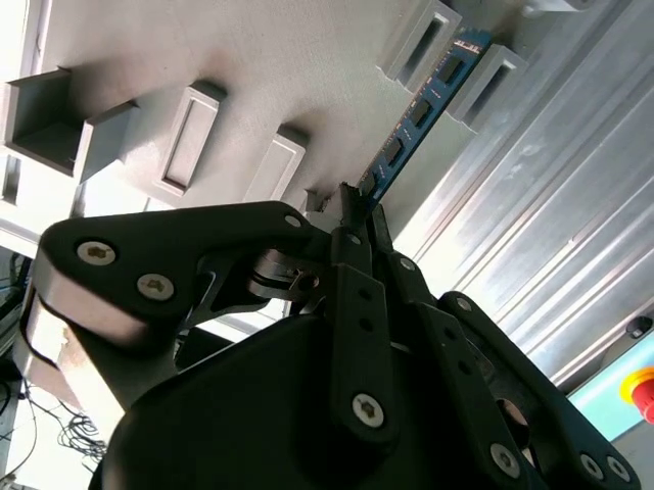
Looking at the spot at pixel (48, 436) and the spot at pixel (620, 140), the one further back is the spot at pixel (48, 436).
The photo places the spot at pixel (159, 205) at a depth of 10 in.
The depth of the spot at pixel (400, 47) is 7 in.
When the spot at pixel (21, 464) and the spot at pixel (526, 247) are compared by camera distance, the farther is the spot at pixel (21, 464).
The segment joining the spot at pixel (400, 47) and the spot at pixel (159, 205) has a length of 6 in.
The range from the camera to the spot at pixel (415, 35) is 7 in.
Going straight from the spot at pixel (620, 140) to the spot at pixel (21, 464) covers 91 in.
